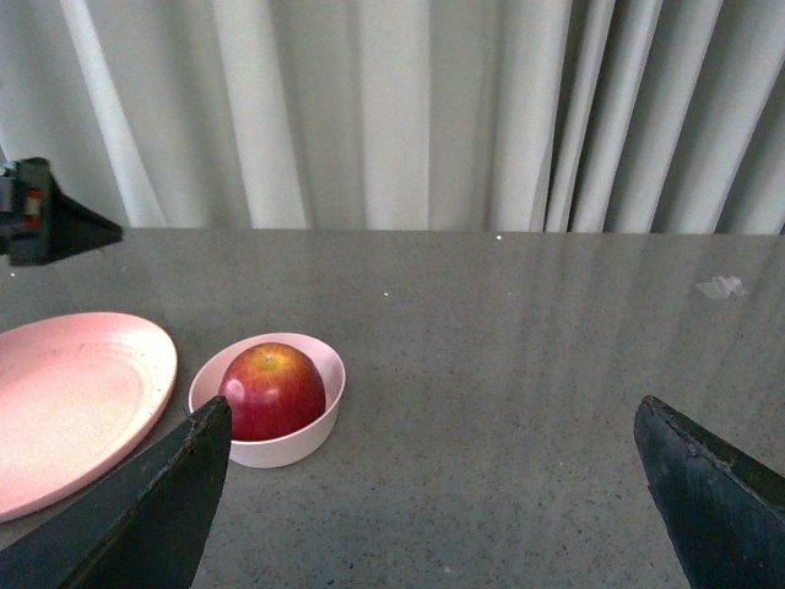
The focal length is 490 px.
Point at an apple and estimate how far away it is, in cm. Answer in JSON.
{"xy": [271, 385], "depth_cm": 35.1}
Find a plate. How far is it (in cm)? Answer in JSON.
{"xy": [86, 377], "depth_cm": 45.3}
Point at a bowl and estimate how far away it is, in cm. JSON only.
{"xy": [282, 450], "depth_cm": 35.7}
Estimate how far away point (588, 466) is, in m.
0.371
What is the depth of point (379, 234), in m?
0.724
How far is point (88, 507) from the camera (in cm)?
6.8
